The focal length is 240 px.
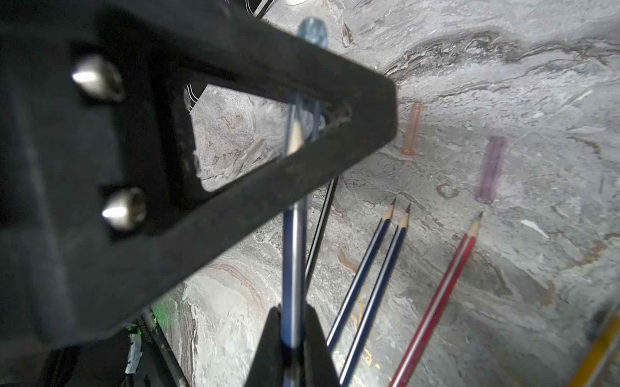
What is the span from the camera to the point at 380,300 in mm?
180

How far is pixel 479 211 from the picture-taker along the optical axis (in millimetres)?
173

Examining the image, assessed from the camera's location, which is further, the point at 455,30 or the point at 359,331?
the point at 455,30

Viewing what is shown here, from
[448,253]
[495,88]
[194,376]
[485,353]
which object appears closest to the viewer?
[485,353]

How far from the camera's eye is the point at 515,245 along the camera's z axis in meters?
0.157

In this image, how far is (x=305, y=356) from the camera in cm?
7.0

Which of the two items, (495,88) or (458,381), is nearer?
(458,381)

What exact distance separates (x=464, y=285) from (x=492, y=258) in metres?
0.023

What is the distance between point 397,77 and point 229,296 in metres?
0.272

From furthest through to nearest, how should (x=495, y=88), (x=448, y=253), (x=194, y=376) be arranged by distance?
(x=194, y=376) > (x=495, y=88) > (x=448, y=253)

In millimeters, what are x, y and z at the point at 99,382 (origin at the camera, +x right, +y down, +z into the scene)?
(-204, 171, 231)

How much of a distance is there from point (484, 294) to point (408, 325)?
0.049 m

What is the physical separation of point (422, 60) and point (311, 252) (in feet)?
0.686

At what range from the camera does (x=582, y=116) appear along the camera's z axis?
16.7 centimetres

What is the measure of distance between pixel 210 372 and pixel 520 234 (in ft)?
0.871

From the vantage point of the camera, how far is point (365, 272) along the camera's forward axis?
0.190 metres

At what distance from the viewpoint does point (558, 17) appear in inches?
7.82

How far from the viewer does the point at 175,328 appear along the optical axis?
10.45 inches

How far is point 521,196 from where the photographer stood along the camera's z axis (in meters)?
0.165

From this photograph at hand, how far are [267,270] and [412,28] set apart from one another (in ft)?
0.948

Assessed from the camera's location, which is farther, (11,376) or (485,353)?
(11,376)

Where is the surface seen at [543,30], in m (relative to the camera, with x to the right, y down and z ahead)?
(0.187, -0.122, 0.201)

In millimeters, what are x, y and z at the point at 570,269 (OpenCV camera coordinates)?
(143, 39, 142)
